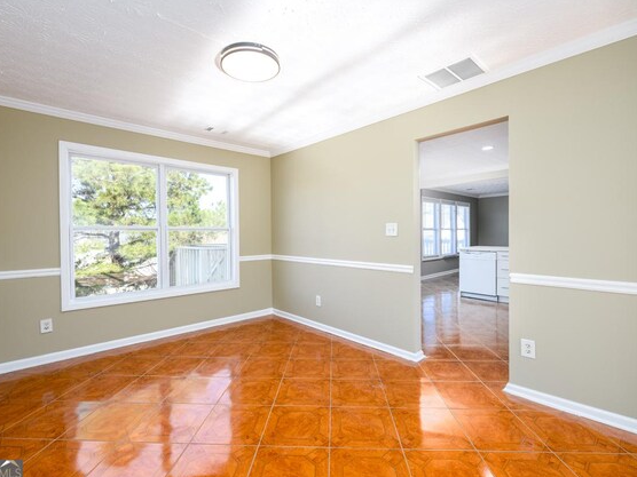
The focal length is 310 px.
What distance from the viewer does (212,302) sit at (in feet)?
13.2

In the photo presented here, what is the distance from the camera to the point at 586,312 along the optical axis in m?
2.02

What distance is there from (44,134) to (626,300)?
4693 mm

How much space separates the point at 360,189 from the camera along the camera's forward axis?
3383 millimetres

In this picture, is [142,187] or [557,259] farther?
[142,187]

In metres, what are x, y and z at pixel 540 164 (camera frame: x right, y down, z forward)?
(1.54, -0.52, 2.19)

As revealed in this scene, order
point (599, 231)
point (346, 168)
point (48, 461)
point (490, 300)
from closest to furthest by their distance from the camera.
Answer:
point (48, 461)
point (599, 231)
point (346, 168)
point (490, 300)

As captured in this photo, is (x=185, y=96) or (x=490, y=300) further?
(x=490, y=300)

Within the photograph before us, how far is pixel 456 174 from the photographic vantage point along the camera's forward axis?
20.1ft

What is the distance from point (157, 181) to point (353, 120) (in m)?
2.34

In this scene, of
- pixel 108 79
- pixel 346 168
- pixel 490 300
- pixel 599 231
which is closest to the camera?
pixel 599 231

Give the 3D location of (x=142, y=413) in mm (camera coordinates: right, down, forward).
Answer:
(-1182, 1176, 2084)

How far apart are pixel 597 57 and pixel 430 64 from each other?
0.98 metres

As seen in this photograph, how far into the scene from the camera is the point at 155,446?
1.75m

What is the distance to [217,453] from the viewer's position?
170 cm

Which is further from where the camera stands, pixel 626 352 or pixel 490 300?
pixel 490 300

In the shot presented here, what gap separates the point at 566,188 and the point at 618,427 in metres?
1.50

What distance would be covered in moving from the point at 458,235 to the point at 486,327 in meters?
5.69

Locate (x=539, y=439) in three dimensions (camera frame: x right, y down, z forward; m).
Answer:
(1.27, 1.16, 1.81)

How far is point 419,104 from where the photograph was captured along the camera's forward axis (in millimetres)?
2810

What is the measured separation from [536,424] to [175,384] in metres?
2.55

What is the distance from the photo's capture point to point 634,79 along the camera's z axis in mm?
1844

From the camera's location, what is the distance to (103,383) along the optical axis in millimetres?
2496
